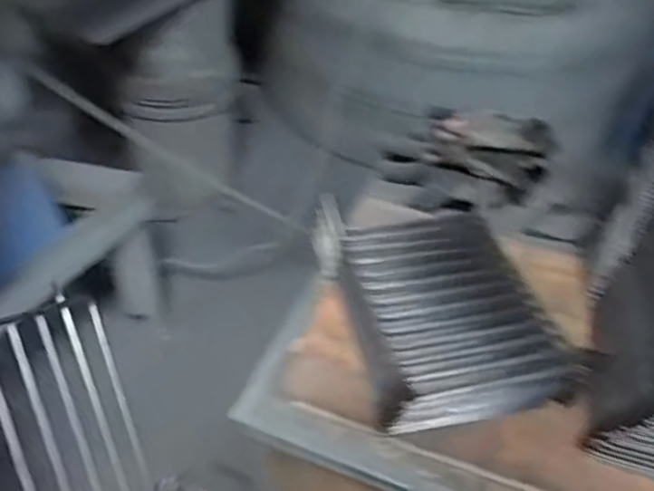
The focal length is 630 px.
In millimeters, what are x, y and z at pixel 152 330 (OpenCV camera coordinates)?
(-363, 176, 1315)

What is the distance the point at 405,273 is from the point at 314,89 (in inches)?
50.47

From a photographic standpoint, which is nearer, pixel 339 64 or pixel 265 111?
pixel 339 64

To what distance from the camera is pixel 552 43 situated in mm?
1652

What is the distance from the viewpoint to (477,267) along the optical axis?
73.9 cm

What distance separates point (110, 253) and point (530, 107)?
130.4 centimetres

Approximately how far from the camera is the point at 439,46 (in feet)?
5.33

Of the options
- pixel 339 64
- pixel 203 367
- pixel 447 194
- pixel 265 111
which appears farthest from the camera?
pixel 265 111

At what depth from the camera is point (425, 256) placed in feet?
2.44

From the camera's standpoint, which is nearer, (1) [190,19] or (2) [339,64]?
(1) [190,19]

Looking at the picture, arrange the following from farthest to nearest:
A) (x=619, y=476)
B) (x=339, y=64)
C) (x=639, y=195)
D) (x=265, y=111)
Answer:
(x=265, y=111), (x=339, y=64), (x=639, y=195), (x=619, y=476)

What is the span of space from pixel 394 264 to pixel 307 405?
185 millimetres

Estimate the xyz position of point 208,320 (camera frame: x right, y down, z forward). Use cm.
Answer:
(-25.5, 16.1, 136.2)

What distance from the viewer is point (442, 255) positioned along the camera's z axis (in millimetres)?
750

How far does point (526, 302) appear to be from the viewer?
2.328ft

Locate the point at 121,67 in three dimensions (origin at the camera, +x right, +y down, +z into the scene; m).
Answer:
(-0.458, -0.397, 1.409)

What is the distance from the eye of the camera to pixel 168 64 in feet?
4.66

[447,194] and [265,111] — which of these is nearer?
[447,194]

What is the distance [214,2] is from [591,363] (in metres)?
1.12

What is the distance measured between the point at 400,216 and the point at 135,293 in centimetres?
62.2

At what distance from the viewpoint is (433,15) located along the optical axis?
5.038ft

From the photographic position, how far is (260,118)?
77.13 inches

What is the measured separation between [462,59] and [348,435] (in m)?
1.28
